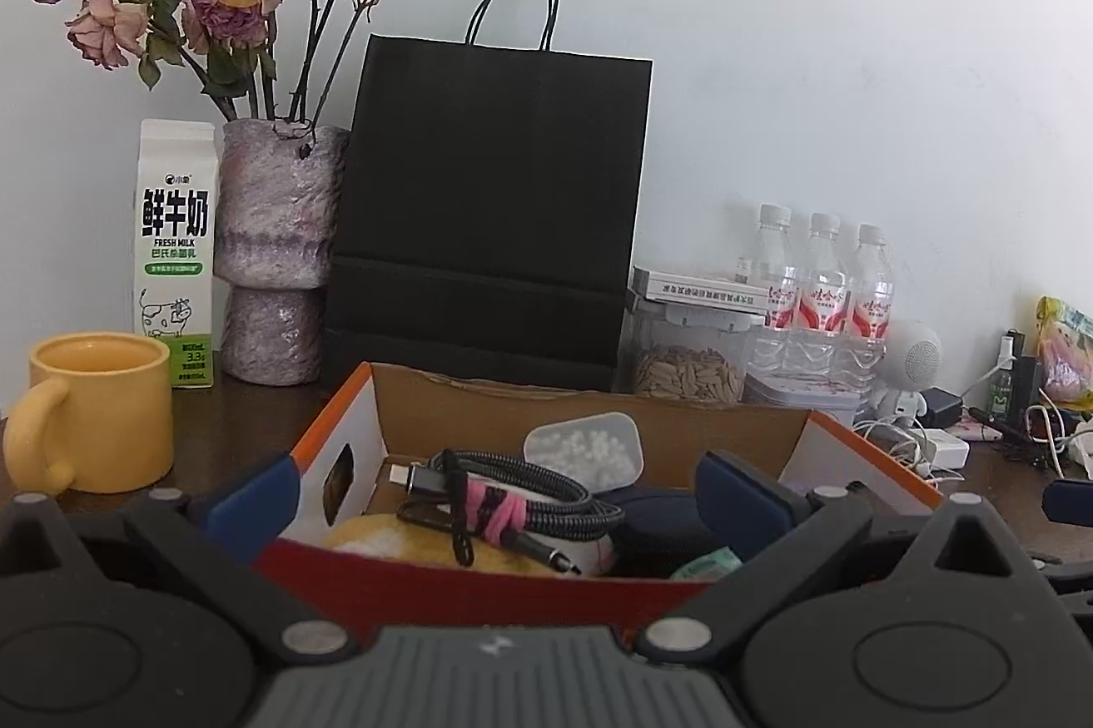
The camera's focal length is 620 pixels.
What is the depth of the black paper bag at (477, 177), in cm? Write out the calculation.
Physical size ≈ 25.1 cm
Endpoints: (347, 162), (637, 197)
Apparent size = √((637 - 347)² + (197 - 162)²) = 292 px
Depth = focal length · physical size / apparent size = 620 · 25.1 / 292 = 53.3 cm
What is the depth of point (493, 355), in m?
0.535
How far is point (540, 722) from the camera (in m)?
0.047
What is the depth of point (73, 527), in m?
0.077
